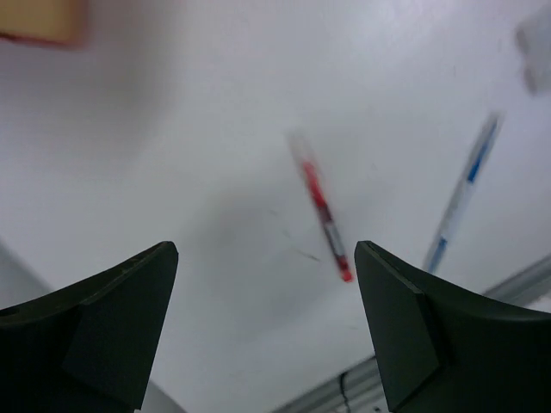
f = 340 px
the surface at (297, 181) depth estimate - 27.9 cm
blue pen (x, y) - (461, 198)
depth reading for the red pen - 28.2 cm
